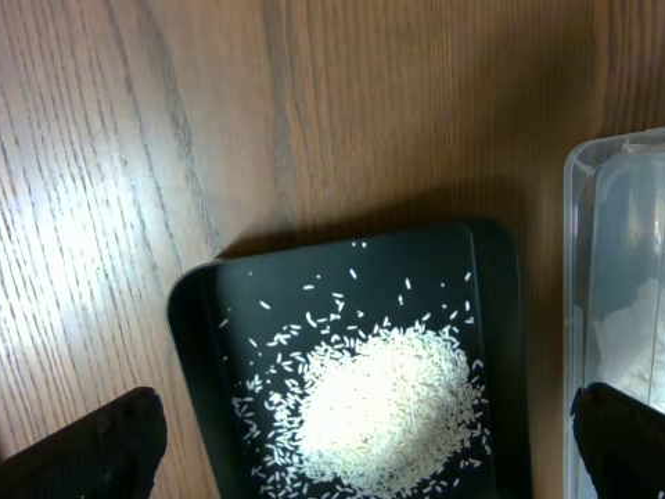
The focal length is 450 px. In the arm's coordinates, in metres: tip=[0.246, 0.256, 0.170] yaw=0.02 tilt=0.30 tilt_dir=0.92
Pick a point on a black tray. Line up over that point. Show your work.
Black tray: at (428, 255)
Where the gripper would land: (309, 239)
Error right in the image ≈ 0.074 m
Error up in the image ≈ -0.011 m
Image right, in the arm's axes = (cos(yaw), sin(yaw)) = (cos(0.02), sin(0.02)) = (1.000, 0.020)
Image up, in the arm's axes = (-sin(yaw), cos(yaw)) = (-0.020, 1.000)
Move = error right × image right + error up × image up = 0.074 × (1.000, 0.020) + (-0.011) × (-0.020, 1.000) = (0.074, -0.010) m
Goal = tip + move = (0.246, 0.256) + (0.074, -0.010) = (0.320, 0.246) m
Length of the move = √(0.074² + (-0.010)²) = 0.075 m
Already lined up (within 0.02 m)? 0.075 ≥ 0.02, so no
